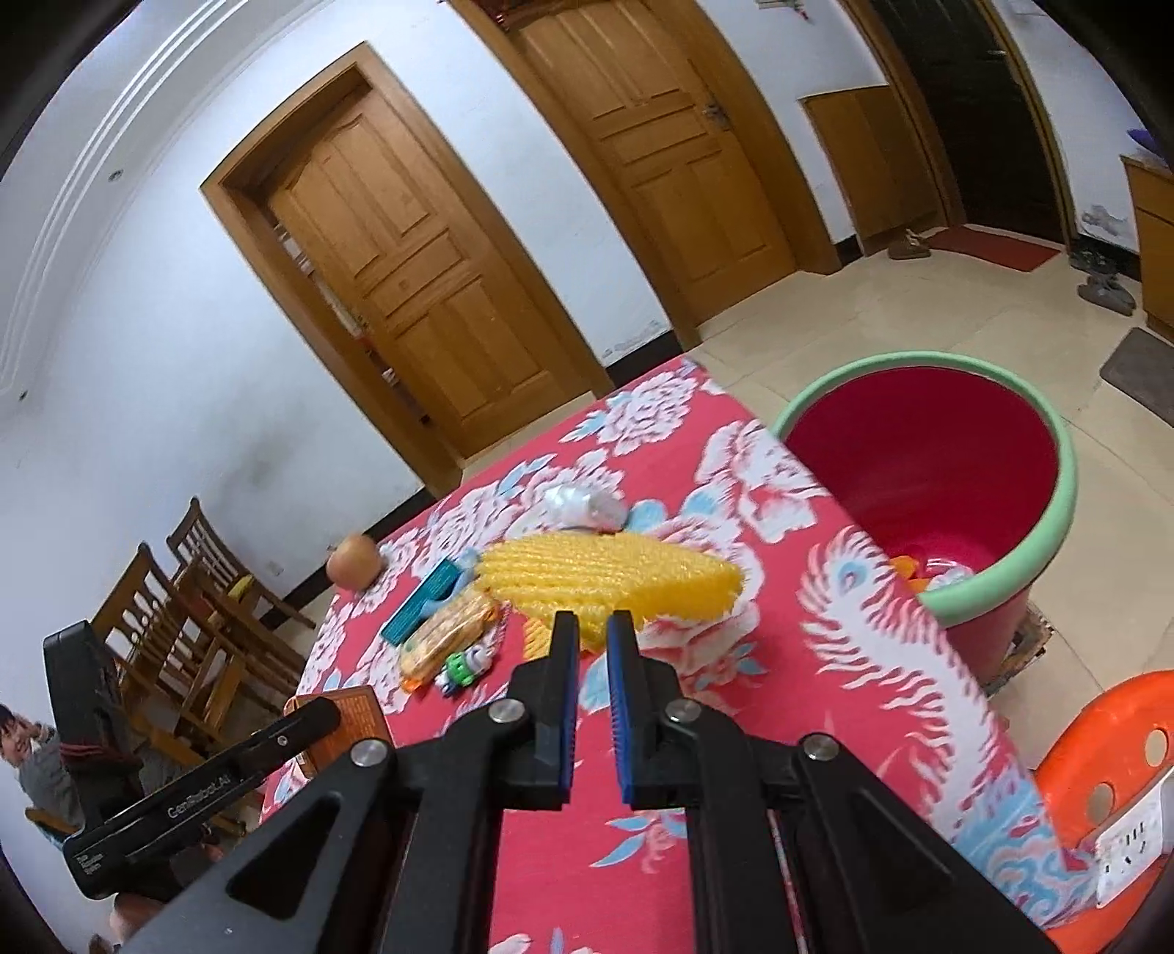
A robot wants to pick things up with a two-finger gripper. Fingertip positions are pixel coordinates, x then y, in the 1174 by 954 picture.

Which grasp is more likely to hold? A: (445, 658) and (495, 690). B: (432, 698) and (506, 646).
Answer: B

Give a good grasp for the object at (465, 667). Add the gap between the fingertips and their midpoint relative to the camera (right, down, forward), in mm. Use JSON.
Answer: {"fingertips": [[438, 695], [500, 652]], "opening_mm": 59, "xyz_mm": [-82, 112, 286]}

